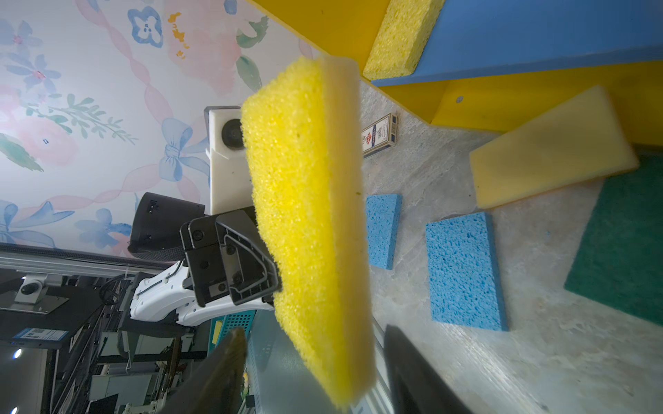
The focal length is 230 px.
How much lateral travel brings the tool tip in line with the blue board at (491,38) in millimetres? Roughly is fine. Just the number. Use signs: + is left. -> -137
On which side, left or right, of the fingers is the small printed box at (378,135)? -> right
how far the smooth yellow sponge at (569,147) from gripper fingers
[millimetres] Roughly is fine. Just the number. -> 276
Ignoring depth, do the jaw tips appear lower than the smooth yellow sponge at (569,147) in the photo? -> yes
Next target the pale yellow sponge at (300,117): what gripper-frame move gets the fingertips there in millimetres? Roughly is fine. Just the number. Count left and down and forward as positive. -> (+3, -79, +13)
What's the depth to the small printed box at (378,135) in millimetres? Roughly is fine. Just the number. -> 459
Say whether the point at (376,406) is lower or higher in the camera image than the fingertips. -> lower
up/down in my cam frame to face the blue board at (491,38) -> up
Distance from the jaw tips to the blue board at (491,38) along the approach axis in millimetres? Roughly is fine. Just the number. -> 147
